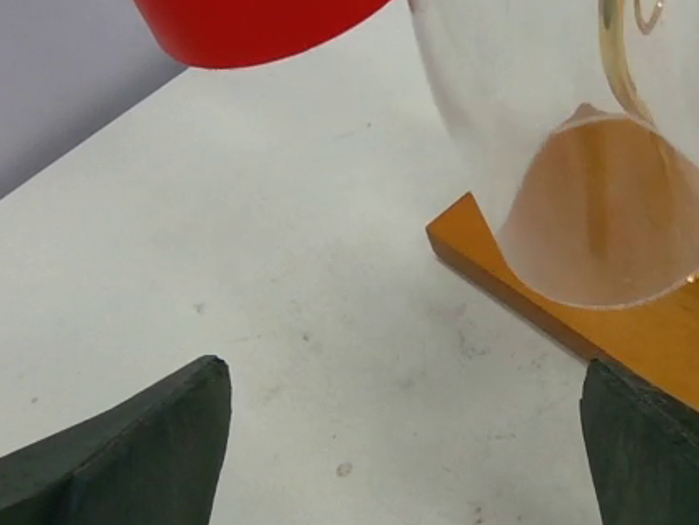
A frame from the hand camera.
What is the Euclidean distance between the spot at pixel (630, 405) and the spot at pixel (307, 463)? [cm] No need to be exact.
Straight-line distance, the spot at pixel (630, 405) to the spot at pixel (307, 463): 21cm.
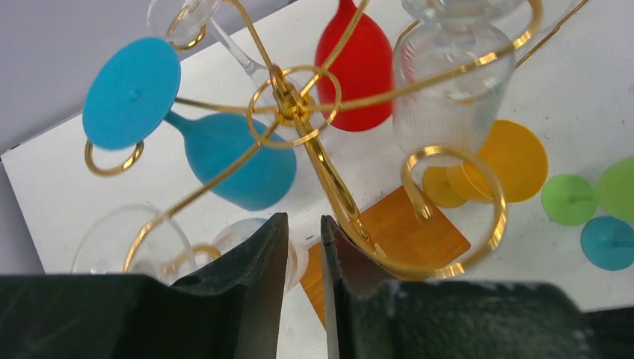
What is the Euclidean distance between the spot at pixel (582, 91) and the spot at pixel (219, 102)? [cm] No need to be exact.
Straight-line distance, the spot at pixel (582, 91) to the spot at pixel (219, 102): 55cm.
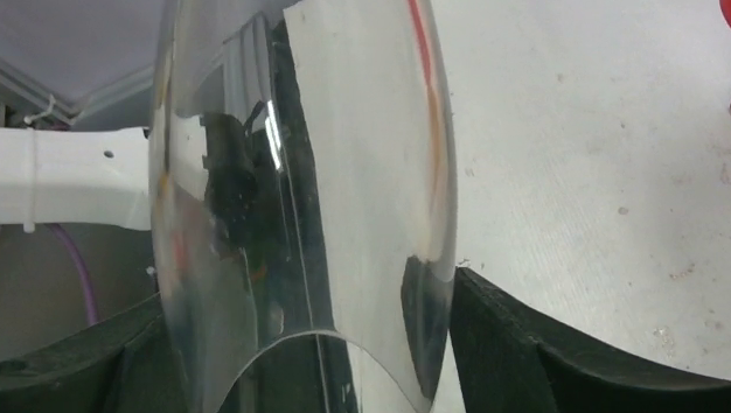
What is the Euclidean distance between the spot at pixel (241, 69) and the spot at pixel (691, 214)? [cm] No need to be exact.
Straight-line distance, the spot at pixel (241, 69) to the spot at pixel (691, 214): 41cm.
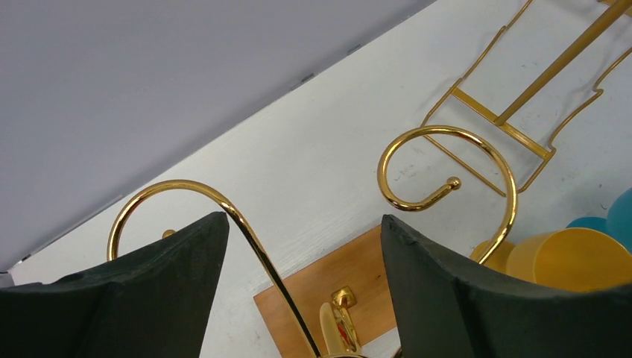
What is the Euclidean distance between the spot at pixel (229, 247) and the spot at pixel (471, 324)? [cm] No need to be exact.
Straight-line distance, the spot at pixel (229, 247) to the spot at pixel (471, 324): 44cm.
